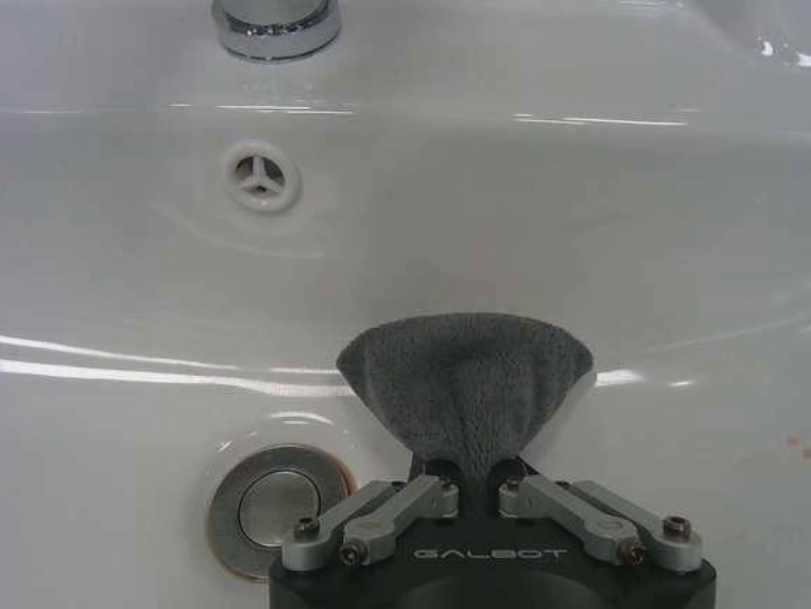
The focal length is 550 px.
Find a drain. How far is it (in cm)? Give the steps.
Pixel: (260, 175)
Edges: (223, 177), (298, 177)
Apparent size = 298 - 223 = 75 px
Real size ≈ 2.8 cm
Distance from the camera = focal length * real size / apparent size = 550 * 2.8 / 75 = 20.5 cm
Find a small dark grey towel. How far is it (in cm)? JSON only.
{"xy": [465, 387], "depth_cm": 18.1}
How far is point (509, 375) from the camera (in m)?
0.185
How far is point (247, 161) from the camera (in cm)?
20.0
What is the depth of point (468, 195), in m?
0.205
